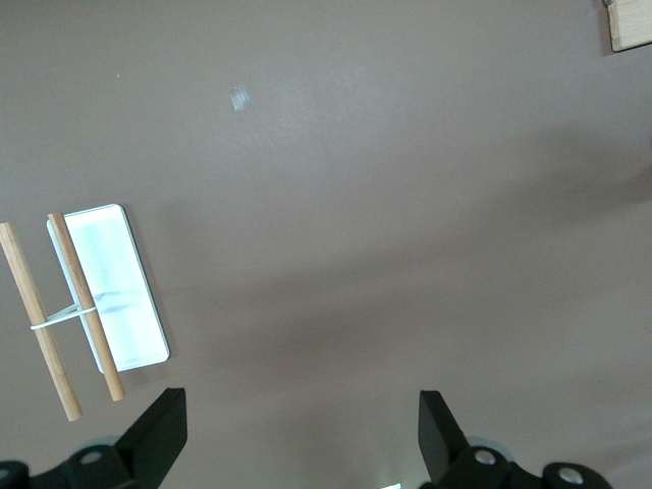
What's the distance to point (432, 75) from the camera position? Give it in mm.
539

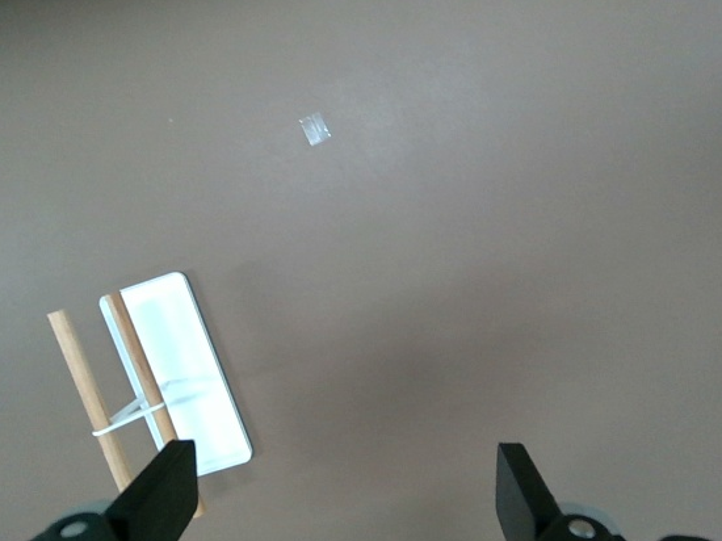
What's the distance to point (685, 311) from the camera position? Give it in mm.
560

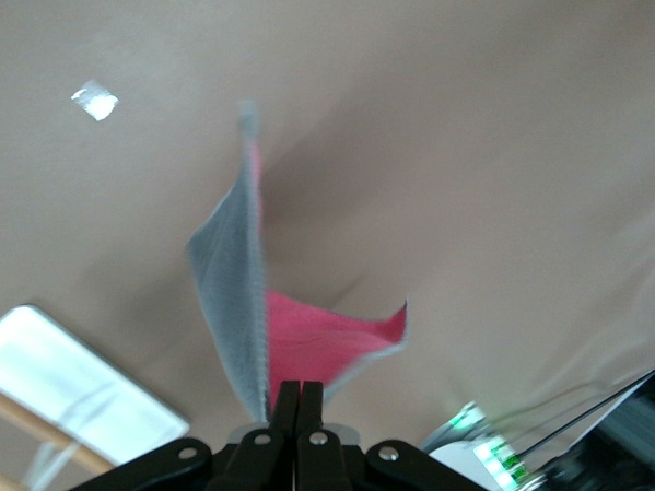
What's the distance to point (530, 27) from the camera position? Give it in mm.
523

